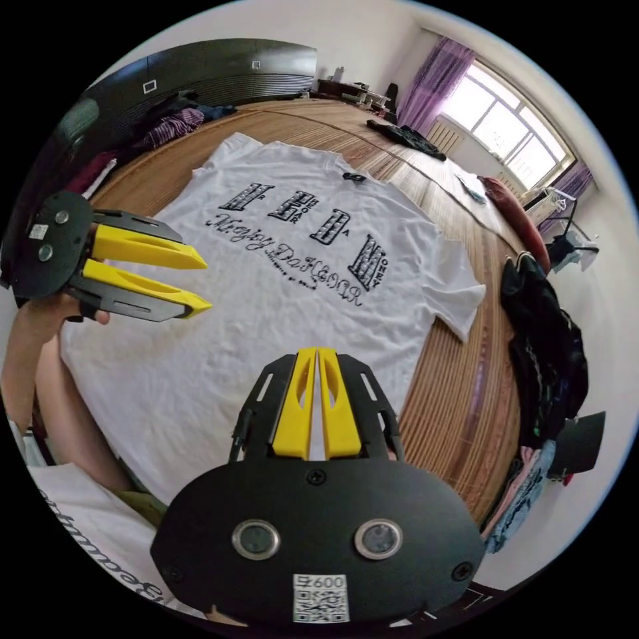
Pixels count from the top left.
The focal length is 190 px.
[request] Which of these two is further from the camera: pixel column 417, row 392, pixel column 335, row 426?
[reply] When pixel column 417, row 392 and pixel column 335, row 426 are compared by camera distance, the farther is pixel column 417, row 392.
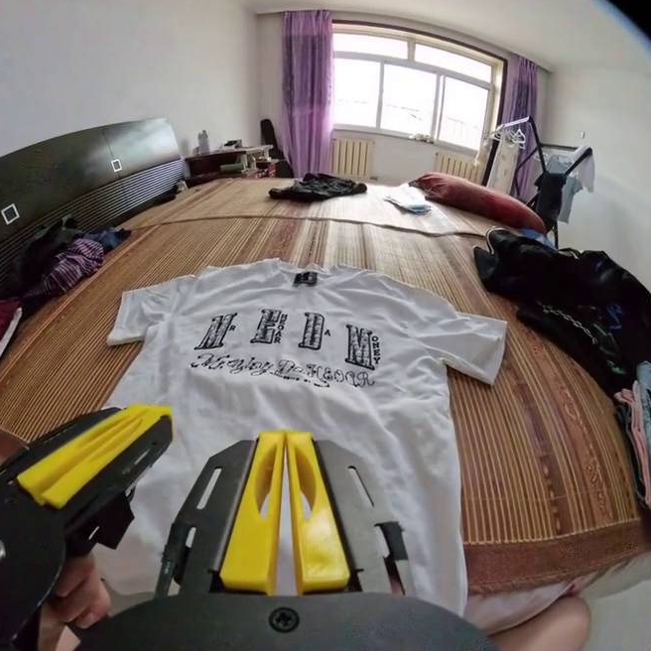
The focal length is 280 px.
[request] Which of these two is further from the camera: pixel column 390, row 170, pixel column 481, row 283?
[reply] When pixel column 390, row 170 and pixel column 481, row 283 are compared by camera distance, the farther is pixel column 390, row 170.
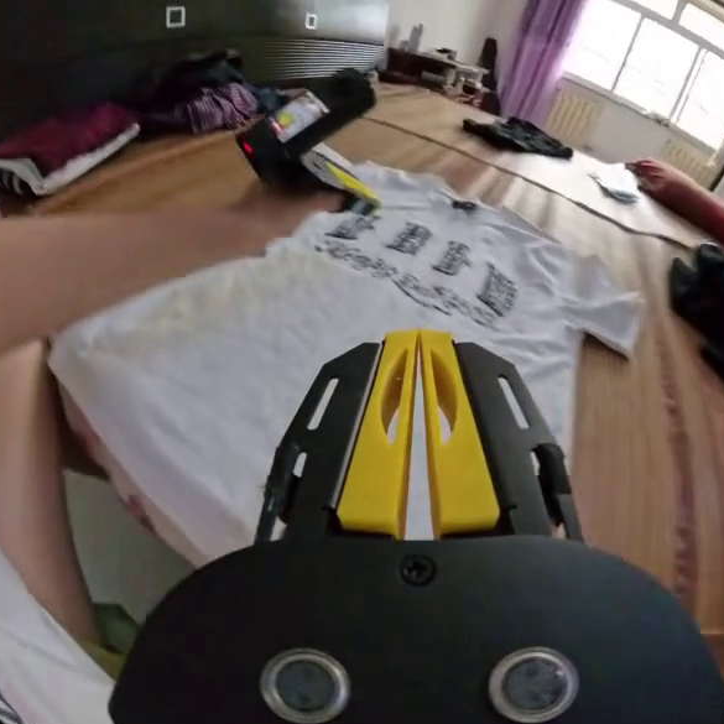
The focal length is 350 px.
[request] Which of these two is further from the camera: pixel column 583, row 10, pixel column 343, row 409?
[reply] When pixel column 583, row 10 and pixel column 343, row 409 are compared by camera distance, the farther is pixel column 583, row 10.
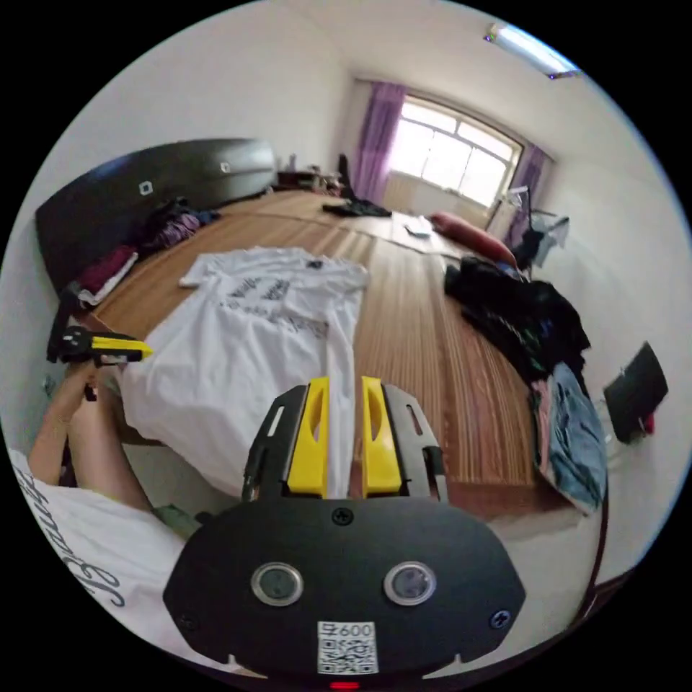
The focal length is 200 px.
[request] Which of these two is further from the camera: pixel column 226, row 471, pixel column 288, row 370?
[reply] When pixel column 226, row 471 and pixel column 288, row 370 are compared by camera distance, the farther is pixel column 288, row 370.
